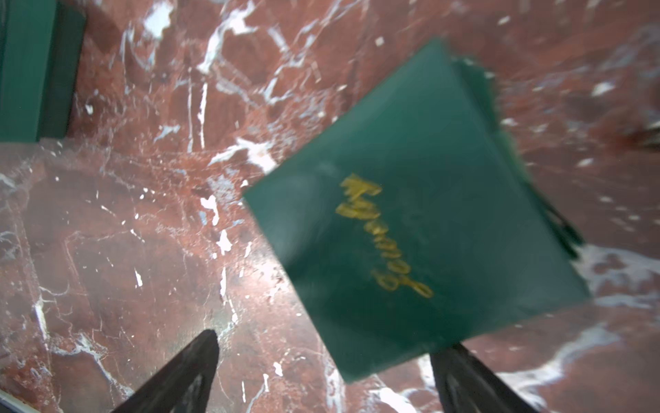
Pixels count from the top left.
distance camera to the spot at (386, 222)	3.0 inches
the spot at (117, 225) ↔ the spot at (312, 342) distance	6.2 inches
which nearer the spot at (397, 279) or the spot at (255, 127)	the spot at (397, 279)
